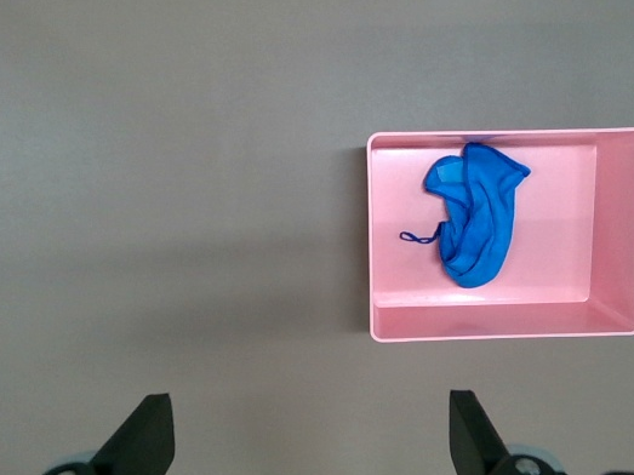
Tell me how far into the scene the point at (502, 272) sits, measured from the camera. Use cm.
63.2 centimetres
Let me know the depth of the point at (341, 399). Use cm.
67.0 centimetres
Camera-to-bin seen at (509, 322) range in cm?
59.1 centimetres
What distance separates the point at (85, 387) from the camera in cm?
68.6 centimetres
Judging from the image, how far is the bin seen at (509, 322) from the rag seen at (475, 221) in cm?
13.8 centimetres
